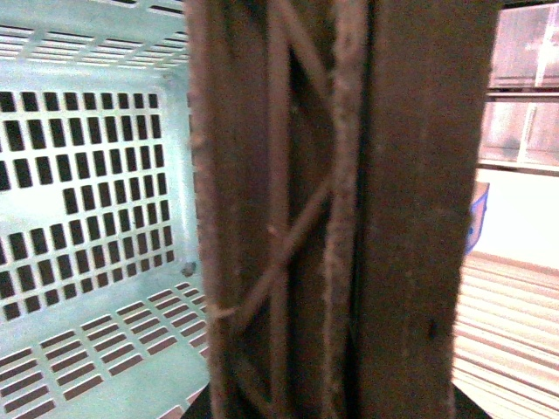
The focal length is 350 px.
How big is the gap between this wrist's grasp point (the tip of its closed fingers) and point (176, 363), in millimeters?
197

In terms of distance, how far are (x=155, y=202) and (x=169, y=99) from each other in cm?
9.4

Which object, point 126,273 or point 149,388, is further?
point 126,273

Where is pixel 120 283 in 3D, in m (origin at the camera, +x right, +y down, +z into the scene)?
(-0.145, 0.064, 0.315)

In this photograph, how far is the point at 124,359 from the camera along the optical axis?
0.843 feet

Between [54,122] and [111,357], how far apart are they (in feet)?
0.585

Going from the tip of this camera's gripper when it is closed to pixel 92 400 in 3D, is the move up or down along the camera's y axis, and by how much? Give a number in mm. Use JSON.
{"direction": "down", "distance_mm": 100}

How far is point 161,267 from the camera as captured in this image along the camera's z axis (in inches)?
13.49

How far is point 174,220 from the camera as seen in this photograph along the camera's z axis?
34.2cm

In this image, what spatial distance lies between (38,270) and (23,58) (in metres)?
0.153

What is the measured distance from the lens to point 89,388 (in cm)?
23.1

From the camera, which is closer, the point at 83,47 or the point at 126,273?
the point at 83,47

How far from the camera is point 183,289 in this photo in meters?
0.338

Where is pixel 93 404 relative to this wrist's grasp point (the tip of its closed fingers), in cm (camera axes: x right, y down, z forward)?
(-12.8, 10.2, 12.0)

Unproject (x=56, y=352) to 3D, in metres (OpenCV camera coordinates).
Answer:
(-0.167, 0.104, 0.259)

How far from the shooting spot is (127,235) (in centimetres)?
31.3

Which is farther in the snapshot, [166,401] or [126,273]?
[126,273]

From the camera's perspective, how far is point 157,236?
1.094 feet

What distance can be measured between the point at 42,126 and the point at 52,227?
7.7cm

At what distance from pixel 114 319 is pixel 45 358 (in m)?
0.055

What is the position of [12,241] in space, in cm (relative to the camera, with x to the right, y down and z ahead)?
(-19.6, 2.1, 25.3)

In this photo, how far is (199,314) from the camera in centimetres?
30.8

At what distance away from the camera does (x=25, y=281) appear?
0.263m
